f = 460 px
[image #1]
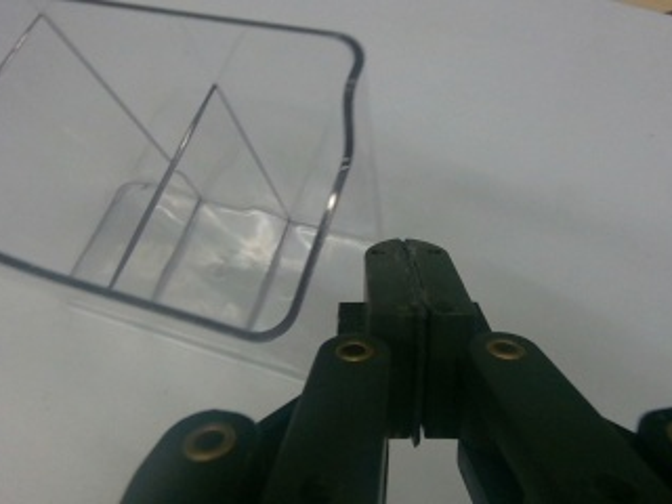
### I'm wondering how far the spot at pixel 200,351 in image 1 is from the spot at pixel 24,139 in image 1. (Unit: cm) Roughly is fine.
15

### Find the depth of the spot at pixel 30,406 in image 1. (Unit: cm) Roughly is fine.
18

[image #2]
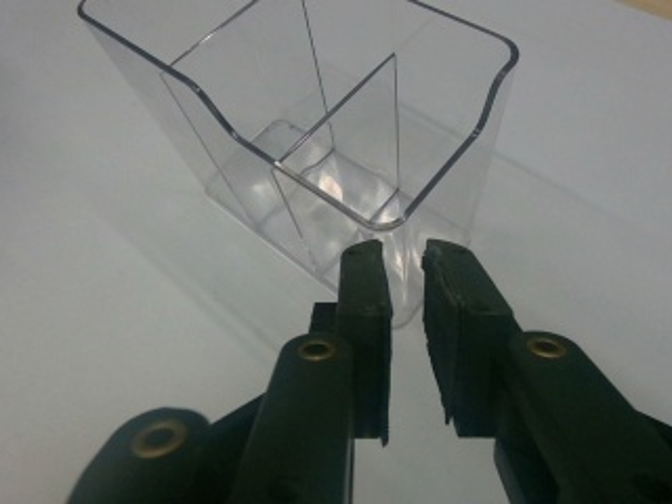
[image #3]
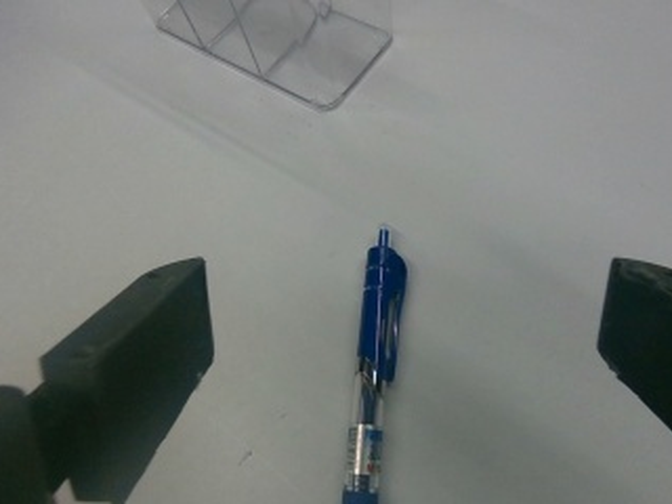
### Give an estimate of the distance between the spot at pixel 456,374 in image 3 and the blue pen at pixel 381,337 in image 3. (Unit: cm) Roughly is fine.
3

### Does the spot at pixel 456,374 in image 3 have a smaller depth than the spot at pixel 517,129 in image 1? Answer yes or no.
Yes.

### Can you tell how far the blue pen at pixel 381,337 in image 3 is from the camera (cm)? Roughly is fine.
17

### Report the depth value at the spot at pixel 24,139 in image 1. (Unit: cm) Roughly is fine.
24

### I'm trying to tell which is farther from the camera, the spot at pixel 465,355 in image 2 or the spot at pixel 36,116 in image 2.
spot at pixel 36,116 in image 2

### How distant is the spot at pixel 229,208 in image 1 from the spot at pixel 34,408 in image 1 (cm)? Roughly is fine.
11

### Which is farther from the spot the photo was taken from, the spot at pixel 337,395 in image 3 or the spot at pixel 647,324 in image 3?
spot at pixel 337,395 in image 3

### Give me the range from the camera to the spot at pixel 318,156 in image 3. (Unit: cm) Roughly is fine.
21

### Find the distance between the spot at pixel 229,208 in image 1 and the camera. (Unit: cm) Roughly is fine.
20

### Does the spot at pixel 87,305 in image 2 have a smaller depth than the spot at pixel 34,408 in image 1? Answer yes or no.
No.

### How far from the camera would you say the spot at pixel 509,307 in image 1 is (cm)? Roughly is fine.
16

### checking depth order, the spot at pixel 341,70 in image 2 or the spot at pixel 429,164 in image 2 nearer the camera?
spot at pixel 429,164 in image 2

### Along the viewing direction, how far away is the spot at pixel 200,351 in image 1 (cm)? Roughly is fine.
18

